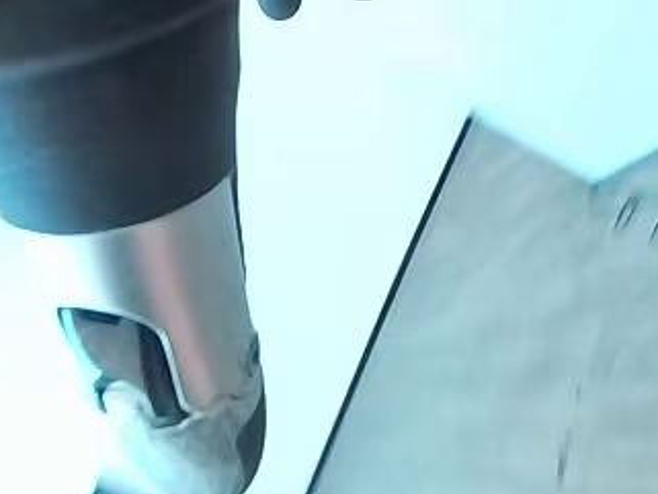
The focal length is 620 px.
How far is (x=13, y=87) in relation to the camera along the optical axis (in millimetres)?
118

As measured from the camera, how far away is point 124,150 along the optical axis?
5.27 inches

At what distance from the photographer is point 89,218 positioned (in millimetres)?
143

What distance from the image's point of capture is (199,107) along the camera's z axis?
5.50 inches

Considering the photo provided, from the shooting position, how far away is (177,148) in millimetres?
141
